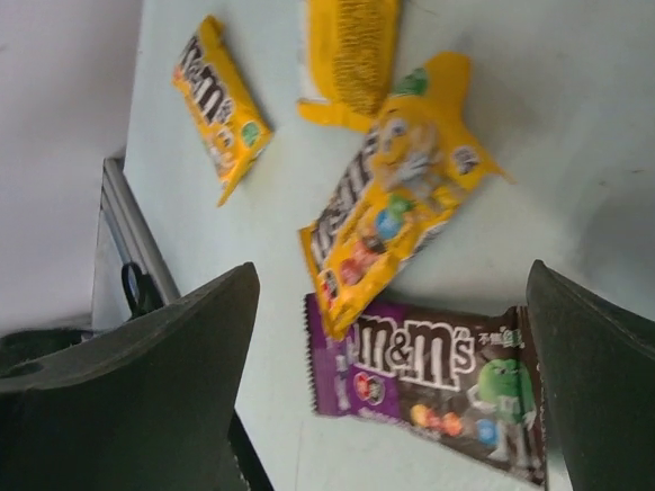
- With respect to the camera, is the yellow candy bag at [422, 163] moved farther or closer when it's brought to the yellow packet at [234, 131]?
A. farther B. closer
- A
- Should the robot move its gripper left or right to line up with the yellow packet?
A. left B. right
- A
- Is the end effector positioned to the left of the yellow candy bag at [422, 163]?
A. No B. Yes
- B
